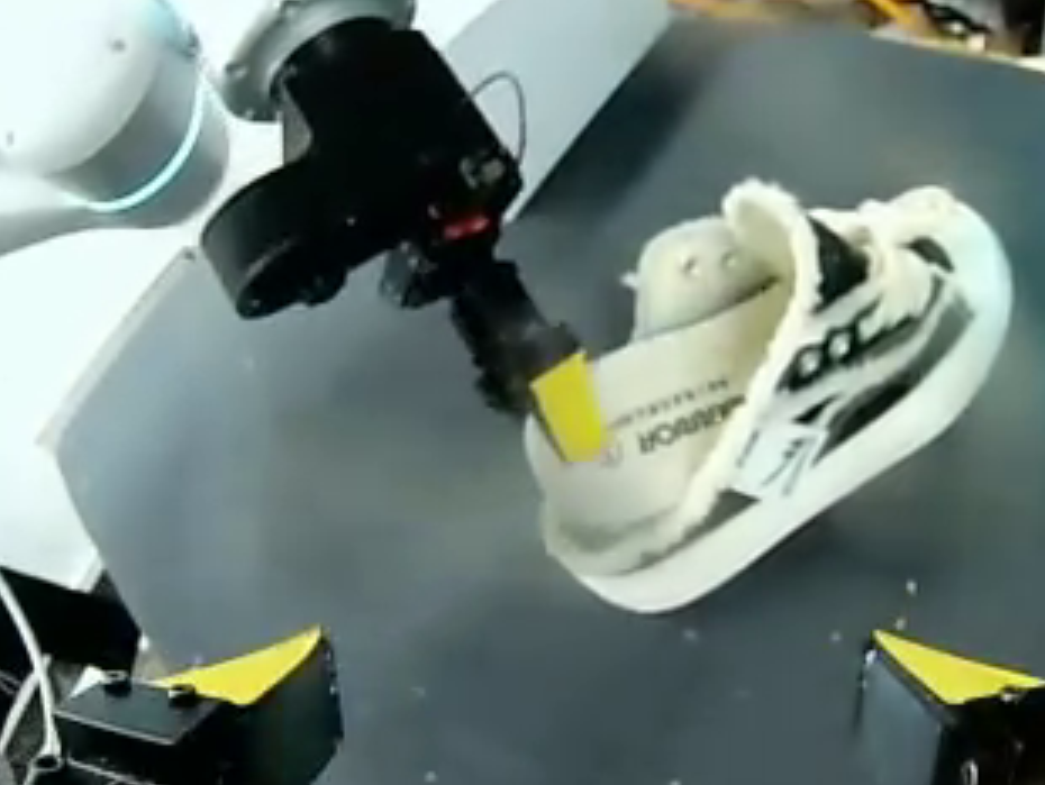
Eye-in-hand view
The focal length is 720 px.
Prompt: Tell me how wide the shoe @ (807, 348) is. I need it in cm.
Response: 13.5 cm

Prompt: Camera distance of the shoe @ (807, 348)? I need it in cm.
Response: 24.4 cm

